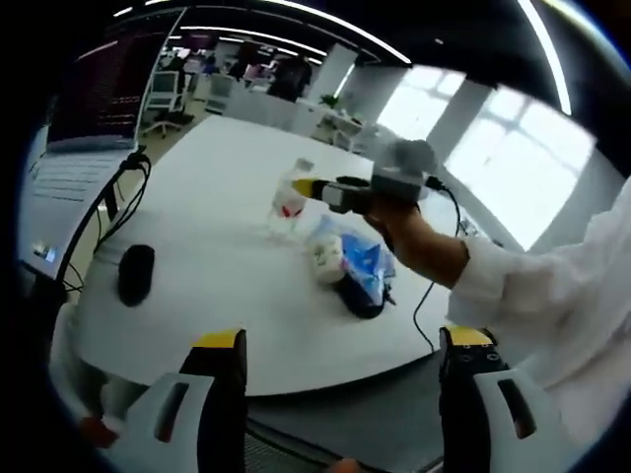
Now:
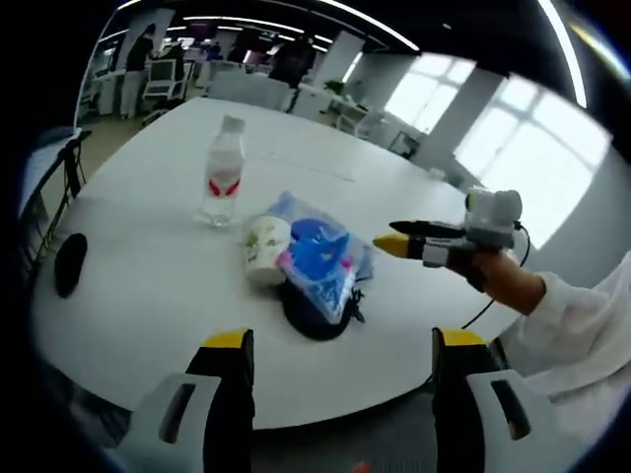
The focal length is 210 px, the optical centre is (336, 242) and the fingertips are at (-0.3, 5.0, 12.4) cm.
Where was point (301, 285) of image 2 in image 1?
[358, 280]
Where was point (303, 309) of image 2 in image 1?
[357, 297]
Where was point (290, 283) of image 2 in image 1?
[349, 279]
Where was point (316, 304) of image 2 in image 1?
[368, 293]
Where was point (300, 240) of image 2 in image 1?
[346, 250]
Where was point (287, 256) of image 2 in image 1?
[346, 261]
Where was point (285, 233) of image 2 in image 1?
[340, 245]
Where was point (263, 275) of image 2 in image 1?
[330, 275]
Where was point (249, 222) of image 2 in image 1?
[311, 237]
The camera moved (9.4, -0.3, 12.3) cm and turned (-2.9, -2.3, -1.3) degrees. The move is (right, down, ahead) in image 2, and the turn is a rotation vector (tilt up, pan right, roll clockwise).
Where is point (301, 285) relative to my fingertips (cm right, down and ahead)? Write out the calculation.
Match in image 1: (358, 280)
Lens distortion: small
With the camera's turn undone = (358, 280) rotated by (2.9, 2.3, 1.3) degrees = (366, 270)
Parallax in x = 366 - 301 = 65 px
Pixels from centre = 366 - 336 = 30 px
Depth = (focal length * move right - pixels from centre * move ahead) / parallax = (210 * 9.4 - 30 * 12.3) / 65 = (1974 - 369) / 65 = 1605 / 65 = 24.7 cm
Right of the camera ≈ -4.3 cm
Down from the camera ≈ 5.1 cm
Offset = (right, down, depth) - fingertips = (-4.3, 5.1, 24.7) - (-0.3, 5.0, 12.4) = (-4.0, 0.1, 12.3) cm
If I closed now, would that point be between the fingertips? no
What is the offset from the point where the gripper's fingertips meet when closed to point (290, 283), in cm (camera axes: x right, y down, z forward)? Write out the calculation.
Match in image 1: (349, 279)
Lens distortion: small
With the camera's turn undone = (349, 279) rotated by (2.9, 2.3, 1.3) degrees = (357, 269)
Parallax in x = 357 - 290 = 67 px
Pixels from centre = 357 - 336 = 21 px
Depth = (focal length * move right - pixels from centre * move ahead) / parallax = (210 * 9.4 - 21 * 12.3) / 67 = (1974 - 258.3) / 67 = 1715.7 / 67 = 25.6 cm
Right of the camera ≈ -5.8 cm
Down from the camera ≈ 5.1 cm
Offset = (right, down, depth) - fingertips = (-5.8, 5.1, 25.6) - (-0.3, 5.0, 12.4) = (-5.5, 0.1, 13.2) cm
If I closed now, would that point be between the fingertips? no
